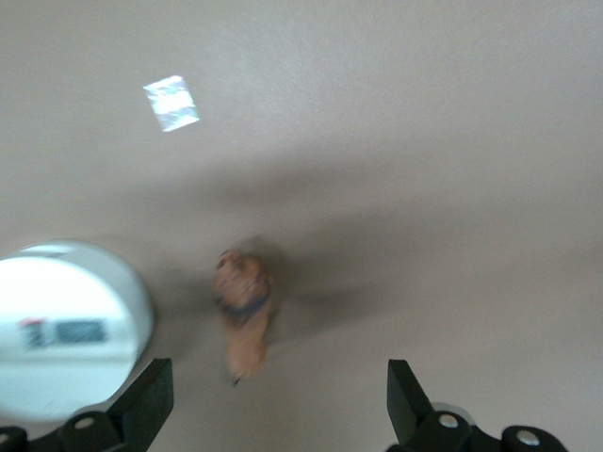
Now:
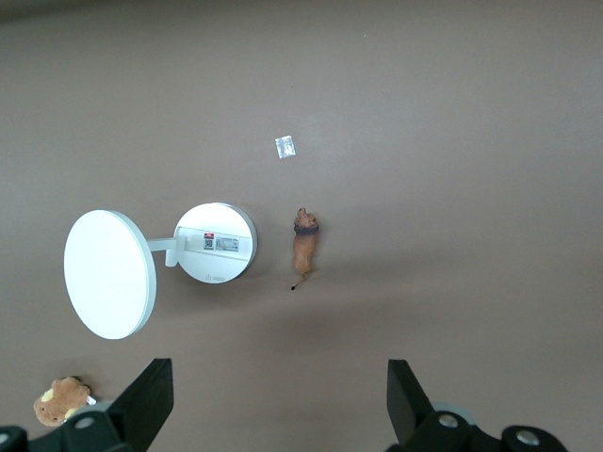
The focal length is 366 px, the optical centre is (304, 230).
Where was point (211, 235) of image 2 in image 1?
[36, 323]
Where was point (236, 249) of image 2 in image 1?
[101, 336]
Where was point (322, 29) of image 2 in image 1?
out of view
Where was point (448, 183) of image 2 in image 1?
[516, 150]
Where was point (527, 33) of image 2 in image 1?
out of view
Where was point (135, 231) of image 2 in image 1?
out of view
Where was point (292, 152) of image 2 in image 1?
[190, 113]
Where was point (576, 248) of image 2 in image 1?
out of view
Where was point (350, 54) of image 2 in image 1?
out of view
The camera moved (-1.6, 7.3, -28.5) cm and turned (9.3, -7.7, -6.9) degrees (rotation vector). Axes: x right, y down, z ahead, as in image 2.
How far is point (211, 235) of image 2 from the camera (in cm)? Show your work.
In image 1: (36, 323)
Lens distortion: small
Without the rotation = (36, 323) rotated by (-9.3, 7.7, 6.9) degrees = (83, 349)
Shift in x = 83 - 211 = -128 px
Pixels from centre = 83 - 304 = -221 px
Depth = (focal length * move right - pixels from centre * move ahead) / shift = (366 * (-1.6) - (-221) * (-28.5)) / (-128) = (-585.6 - 6298.5) / (-128) = -6884.1 / (-128) = 53.8 cm
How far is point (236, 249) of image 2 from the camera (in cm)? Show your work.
In image 1: (101, 336)
Lens distortion: small
Without the rotation = (101, 336) rotated by (-9.3, 7.7, 6.9) degrees = (138, 372)
Shift in y = 372 - 249 = 123 px
Pixels from centre = 372 - 230 = 142 px
Depth = (focal length * move down - pixels from centre * move ahead) / shift = (366 * 7.3 - 142 * (-28.5)) / 123 = (2671.8 - (-4047)) / 123 = 6718.8 / 123 = 54.6 cm
